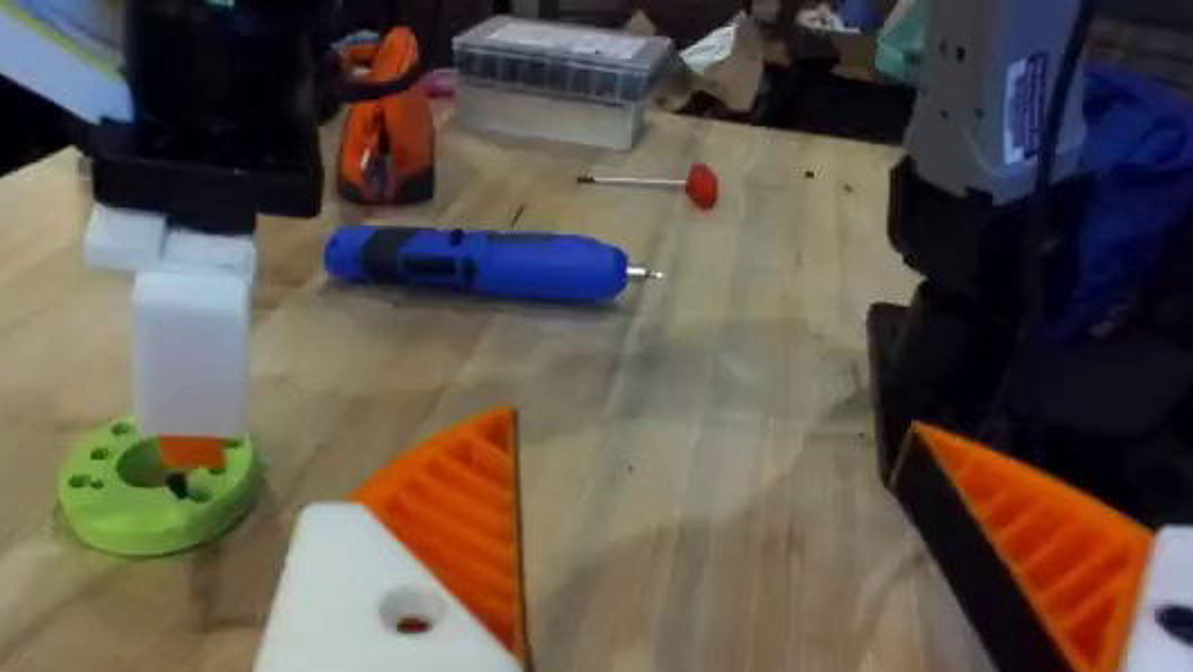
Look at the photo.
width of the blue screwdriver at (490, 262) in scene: 4 centimetres.
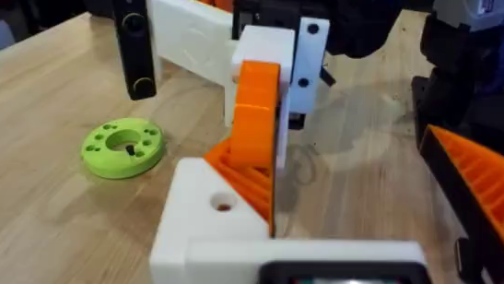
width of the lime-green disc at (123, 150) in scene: 9 centimetres.
